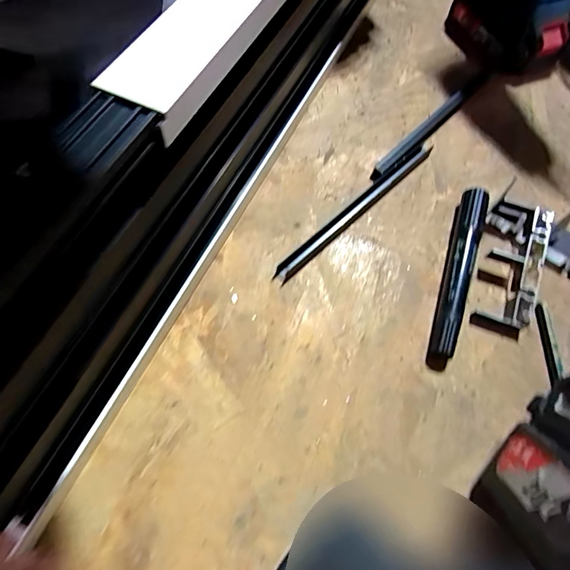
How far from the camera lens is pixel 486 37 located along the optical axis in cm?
41.2

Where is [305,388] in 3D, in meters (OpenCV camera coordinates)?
(0.013, 0.066, 0.259)

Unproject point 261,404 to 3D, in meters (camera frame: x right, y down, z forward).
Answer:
(-0.015, 0.074, 0.253)

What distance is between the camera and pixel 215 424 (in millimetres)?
247

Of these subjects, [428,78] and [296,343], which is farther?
[428,78]

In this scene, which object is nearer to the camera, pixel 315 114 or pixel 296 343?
pixel 296 343

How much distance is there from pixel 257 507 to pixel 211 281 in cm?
14.6

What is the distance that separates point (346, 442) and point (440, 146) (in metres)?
0.269

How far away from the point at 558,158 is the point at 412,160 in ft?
0.462

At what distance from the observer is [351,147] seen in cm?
35.5

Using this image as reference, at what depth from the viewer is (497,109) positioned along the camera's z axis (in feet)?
1.315

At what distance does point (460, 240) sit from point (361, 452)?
16.7 centimetres

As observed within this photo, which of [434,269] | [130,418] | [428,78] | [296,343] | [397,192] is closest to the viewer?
[130,418]

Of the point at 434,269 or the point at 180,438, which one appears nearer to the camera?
the point at 180,438

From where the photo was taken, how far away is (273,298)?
0.943ft

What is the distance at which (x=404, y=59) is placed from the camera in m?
0.417

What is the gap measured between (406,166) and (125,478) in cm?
30.5

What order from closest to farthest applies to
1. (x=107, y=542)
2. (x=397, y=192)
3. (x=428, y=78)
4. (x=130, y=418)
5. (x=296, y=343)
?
(x=107, y=542), (x=130, y=418), (x=296, y=343), (x=397, y=192), (x=428, y=78)

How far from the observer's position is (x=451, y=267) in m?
0.296

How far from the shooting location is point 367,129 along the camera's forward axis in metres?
0.370

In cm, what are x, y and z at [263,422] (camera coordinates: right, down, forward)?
(-1.3, 8.3, 24.8)

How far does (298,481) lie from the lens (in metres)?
0.236
